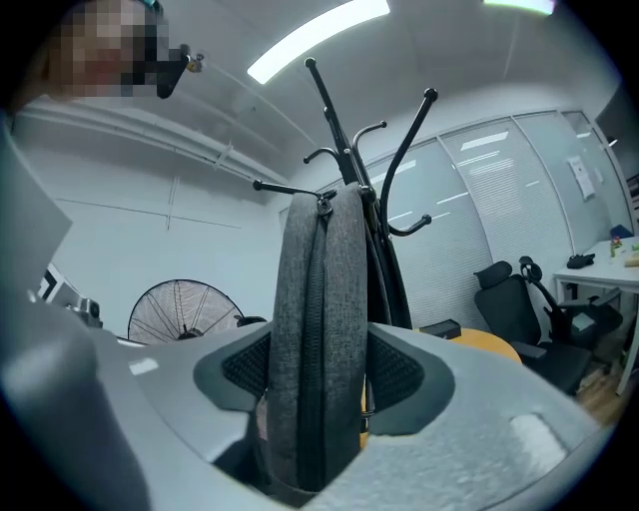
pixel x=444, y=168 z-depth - 104.5 centimeters
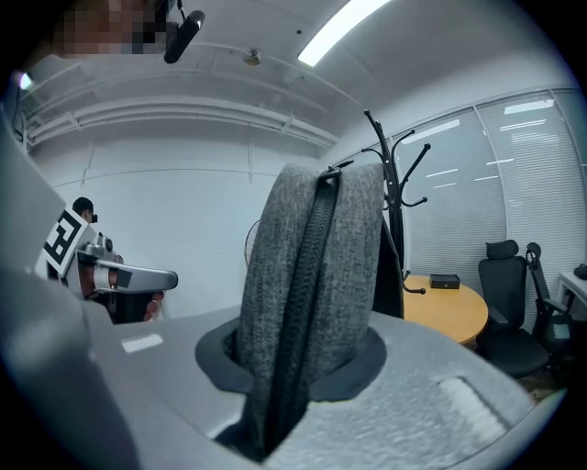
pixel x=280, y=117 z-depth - 141.7 centimeters
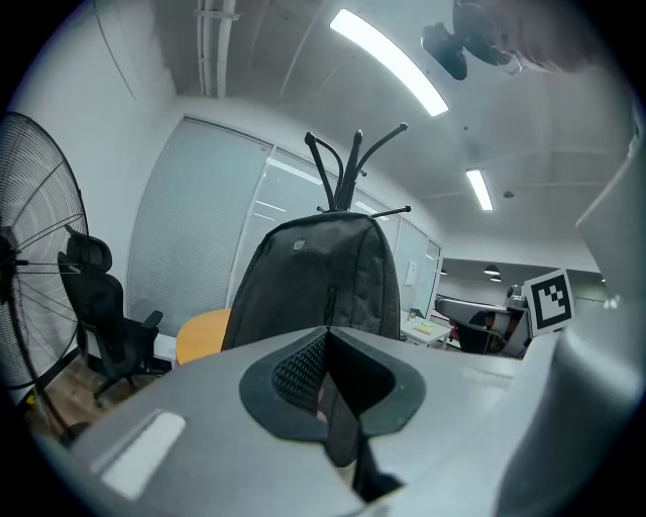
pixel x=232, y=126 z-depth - 109.6 centimeters
